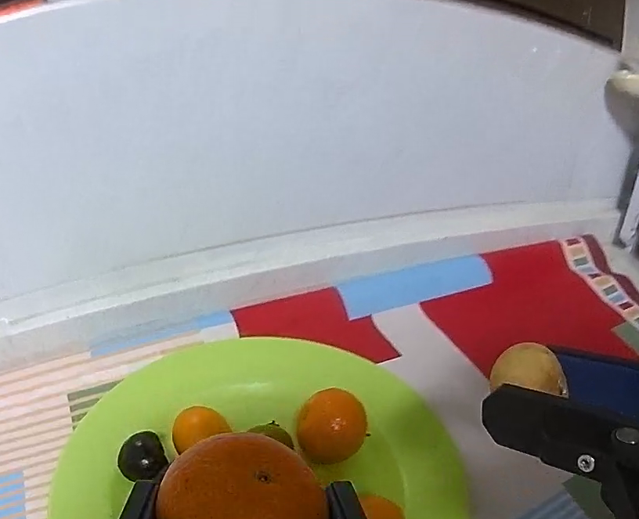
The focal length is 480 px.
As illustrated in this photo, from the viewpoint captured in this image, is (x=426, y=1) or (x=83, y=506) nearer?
(x=83, y=506)

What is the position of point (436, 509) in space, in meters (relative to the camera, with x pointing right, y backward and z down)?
(0.063, -0.212, 0.120)

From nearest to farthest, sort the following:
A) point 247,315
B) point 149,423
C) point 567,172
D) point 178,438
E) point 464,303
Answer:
point 178,438 → point 149,423 → point 247,315 → point 464,303 → point 567,172

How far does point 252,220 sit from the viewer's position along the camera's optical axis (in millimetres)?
341

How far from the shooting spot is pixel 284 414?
0.272 meters

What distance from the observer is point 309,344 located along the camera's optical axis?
308 mm

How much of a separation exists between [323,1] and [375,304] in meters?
0.228

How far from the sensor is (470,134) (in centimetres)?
39.6

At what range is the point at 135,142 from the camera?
276 mm

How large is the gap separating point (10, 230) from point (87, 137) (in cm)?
7.7

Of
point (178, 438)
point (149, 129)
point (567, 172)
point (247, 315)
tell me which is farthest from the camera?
point (567, 172)

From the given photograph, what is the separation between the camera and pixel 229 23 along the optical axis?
268mm

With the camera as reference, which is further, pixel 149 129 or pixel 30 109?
pixel 149 129

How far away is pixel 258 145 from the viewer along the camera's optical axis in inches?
12.50

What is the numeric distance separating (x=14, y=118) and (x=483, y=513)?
1.136ft

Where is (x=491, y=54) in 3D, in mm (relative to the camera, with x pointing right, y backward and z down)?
(148, -366, -179)

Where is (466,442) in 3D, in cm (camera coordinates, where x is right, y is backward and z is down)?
(9.3, -27.0, 10.7)

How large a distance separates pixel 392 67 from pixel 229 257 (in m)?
0.186

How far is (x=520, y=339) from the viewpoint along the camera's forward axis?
362 mm

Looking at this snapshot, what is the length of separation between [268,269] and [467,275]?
185mm

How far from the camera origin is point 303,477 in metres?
0.096

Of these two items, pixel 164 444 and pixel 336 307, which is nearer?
pixel 164 444

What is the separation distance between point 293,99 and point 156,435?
0.228 m
